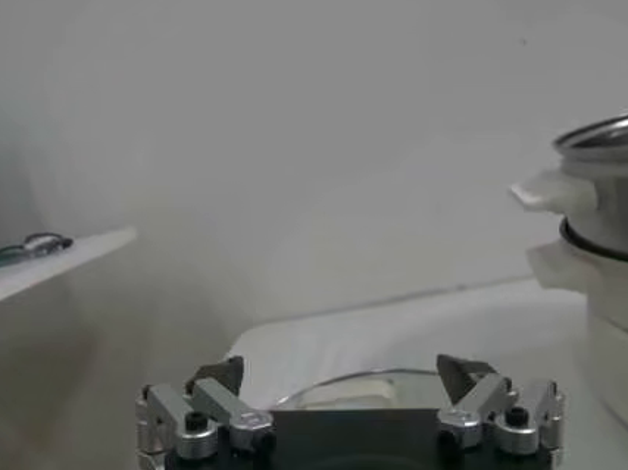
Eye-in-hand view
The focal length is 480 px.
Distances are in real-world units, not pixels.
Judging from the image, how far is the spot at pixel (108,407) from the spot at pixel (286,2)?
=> Approximately 764 millimeters.
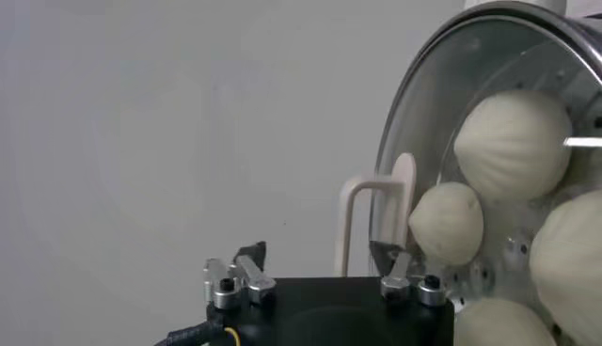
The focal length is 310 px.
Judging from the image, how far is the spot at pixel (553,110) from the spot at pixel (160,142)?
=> Approximately 534 millimeters.
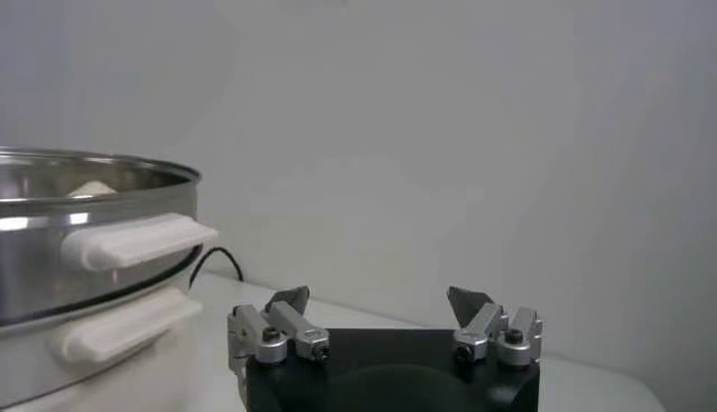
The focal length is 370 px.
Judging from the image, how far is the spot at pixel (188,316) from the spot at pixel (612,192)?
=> Approximately 483 millimeters.
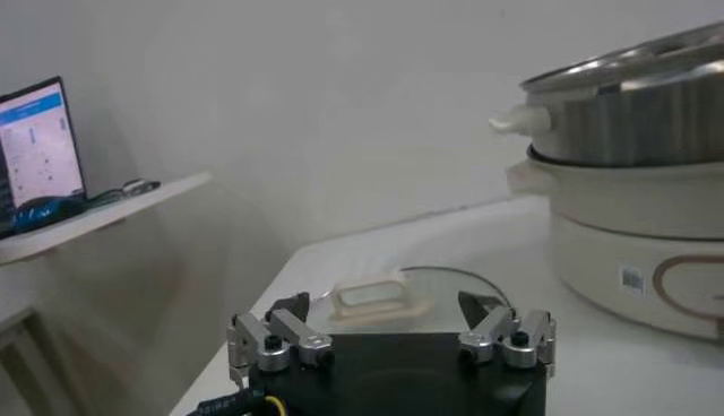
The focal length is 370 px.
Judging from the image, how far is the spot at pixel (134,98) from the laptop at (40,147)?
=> Approximately 197 millimeters.
